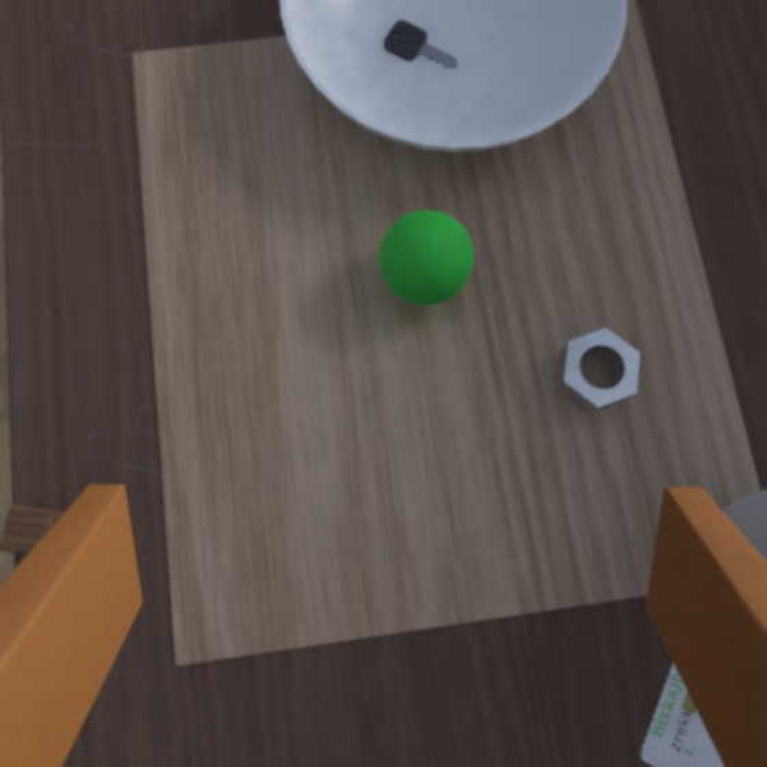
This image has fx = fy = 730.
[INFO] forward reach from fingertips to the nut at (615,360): 0.279 m
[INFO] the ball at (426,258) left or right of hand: right
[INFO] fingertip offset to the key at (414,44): right 0.012 m; up 0.092 m; forward 0.394 m
